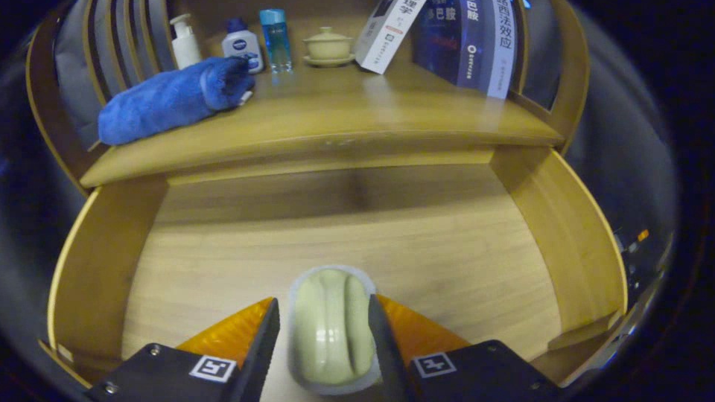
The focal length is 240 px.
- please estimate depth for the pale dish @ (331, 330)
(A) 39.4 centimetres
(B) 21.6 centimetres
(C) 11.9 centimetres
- (C) 11.9 centimetres
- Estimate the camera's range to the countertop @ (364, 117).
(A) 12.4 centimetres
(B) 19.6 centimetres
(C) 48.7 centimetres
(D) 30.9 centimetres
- (B) 19.6 centimetres
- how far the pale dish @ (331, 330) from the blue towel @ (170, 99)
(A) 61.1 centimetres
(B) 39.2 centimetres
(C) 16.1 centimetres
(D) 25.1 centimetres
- (D) 25.1 centimetres
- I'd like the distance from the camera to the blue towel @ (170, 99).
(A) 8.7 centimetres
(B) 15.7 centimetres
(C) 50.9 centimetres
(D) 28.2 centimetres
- (B) 15.7 centimetres
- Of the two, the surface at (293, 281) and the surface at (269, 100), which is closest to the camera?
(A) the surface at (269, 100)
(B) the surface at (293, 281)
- (B) the surface at (293, 281)
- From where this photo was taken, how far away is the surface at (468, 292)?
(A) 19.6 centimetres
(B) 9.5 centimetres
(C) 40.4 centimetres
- (A) 19.6 centimetres
